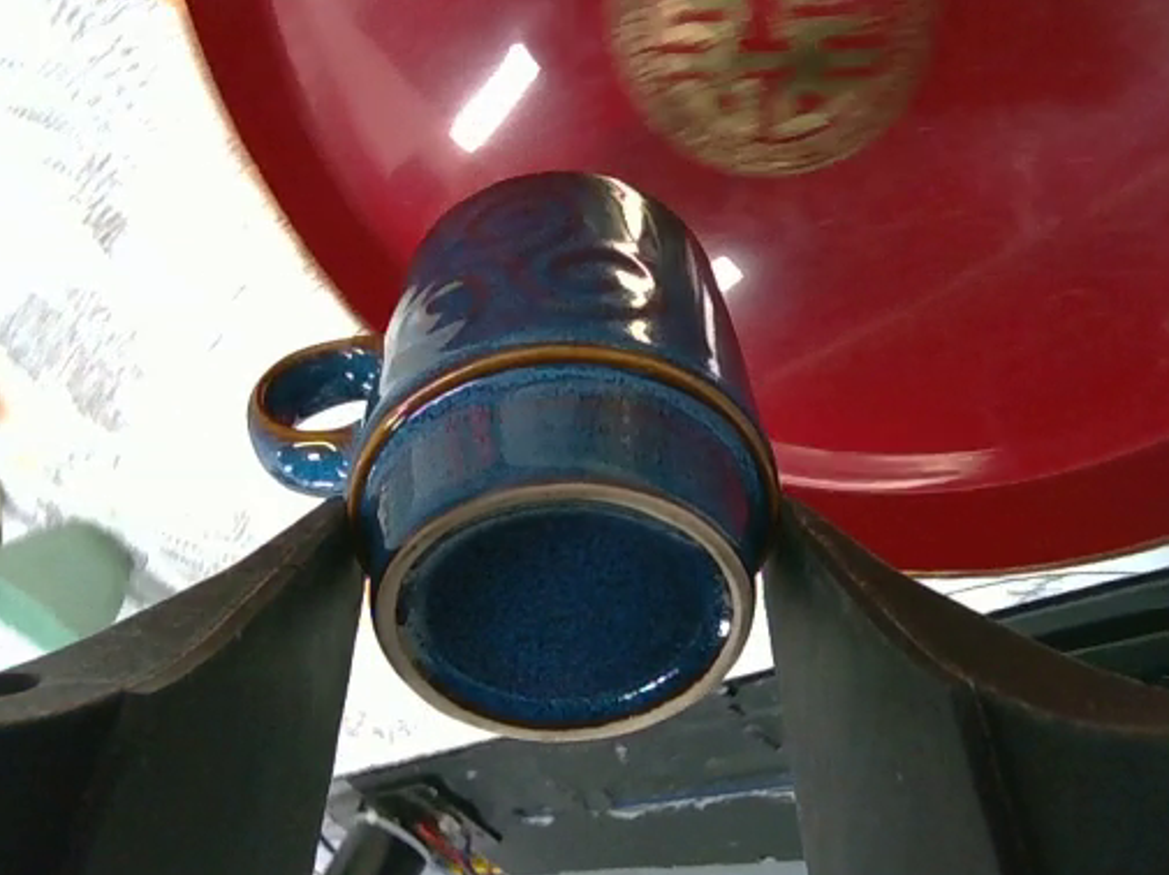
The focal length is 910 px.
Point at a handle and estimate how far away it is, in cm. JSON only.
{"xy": [334, 373], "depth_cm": 16.6}
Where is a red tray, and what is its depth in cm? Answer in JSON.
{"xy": [1003, 211], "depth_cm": 20.2}
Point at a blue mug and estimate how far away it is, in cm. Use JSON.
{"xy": [556, 480], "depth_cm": 10.7}
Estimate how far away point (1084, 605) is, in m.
0.273
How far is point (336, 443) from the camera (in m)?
0.150
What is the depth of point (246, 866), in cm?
9.2
